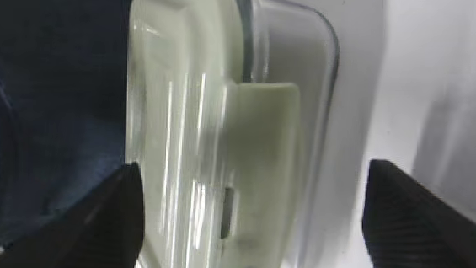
Q: Compute the lateral displacement of the box located at 205,81 from the center of the fingertips. Measure in cm.
A: 1.3 cm to the left.
Q: What's the z-distance of the box located at 205,81 from the camera? Measure in cm.
A: 11.9 cm.
Q: What's the vertical misalignment between the gripper heading and the box located at 205,81, seen in the wrist cam? Measure in cm.
A: 2.9 cm up.
